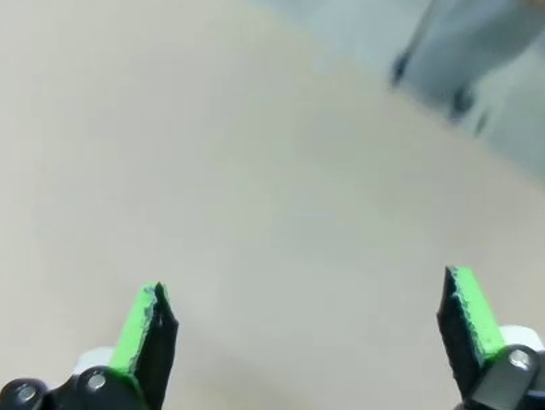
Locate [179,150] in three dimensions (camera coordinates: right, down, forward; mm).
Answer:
(-88, -51, 456)

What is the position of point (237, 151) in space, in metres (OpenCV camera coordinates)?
(-0.033, -0.050, 0.460)

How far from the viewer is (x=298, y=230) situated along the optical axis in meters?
0.444

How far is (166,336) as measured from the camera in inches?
5.08

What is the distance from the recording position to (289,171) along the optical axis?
45.9 centimetres

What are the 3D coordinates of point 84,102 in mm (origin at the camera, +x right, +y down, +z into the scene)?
(-189, -100, 461)

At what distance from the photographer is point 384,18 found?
5.111 feet

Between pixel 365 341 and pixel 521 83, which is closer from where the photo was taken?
pixel 365 341

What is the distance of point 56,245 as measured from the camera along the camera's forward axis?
0.418m

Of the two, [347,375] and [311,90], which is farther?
[311,90]

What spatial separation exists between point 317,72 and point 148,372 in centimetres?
42.6

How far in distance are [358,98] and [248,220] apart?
0.171 metres

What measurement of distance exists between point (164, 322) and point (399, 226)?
0.356m

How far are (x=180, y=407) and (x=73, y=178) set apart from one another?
22.9 cm

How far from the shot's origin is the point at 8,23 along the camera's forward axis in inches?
18.95

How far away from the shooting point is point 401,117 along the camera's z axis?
48.8 cm

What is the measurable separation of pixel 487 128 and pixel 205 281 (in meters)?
1.345

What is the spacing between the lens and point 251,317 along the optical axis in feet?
1.371

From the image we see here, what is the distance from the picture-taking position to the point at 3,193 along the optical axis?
1.400 ft

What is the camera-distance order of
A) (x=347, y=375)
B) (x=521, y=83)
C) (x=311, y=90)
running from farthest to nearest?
1. (x=521, y=83)
2. (x=311, y=90)
3. (x=347, y=375)

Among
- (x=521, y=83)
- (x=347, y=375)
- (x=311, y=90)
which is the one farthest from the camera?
(x=521, y=83)

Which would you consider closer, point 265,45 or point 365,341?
point 365,341

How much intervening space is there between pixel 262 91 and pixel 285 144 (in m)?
0.061
